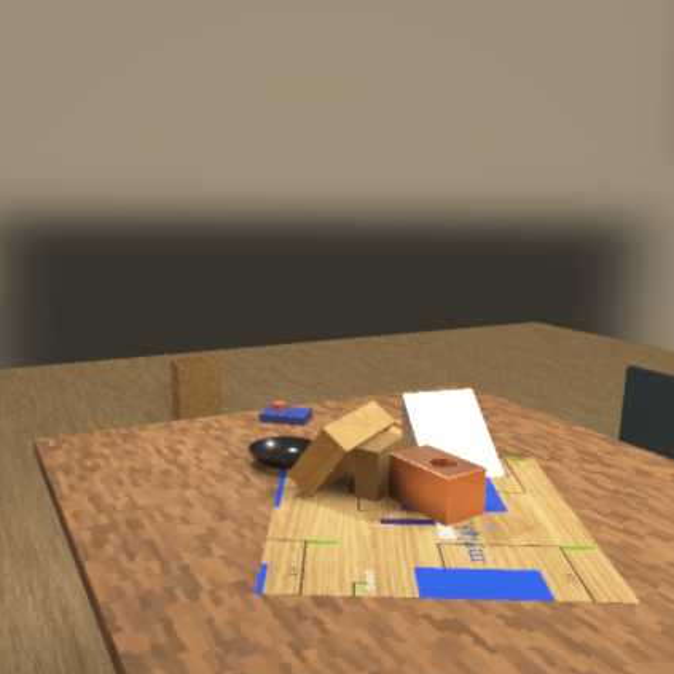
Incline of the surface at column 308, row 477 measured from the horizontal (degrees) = 90
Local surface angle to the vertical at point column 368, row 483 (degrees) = 0
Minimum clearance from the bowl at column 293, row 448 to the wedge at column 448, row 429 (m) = 0.133
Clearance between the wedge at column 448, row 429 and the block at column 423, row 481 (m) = 0.018
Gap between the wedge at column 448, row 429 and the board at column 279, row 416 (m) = 0.222
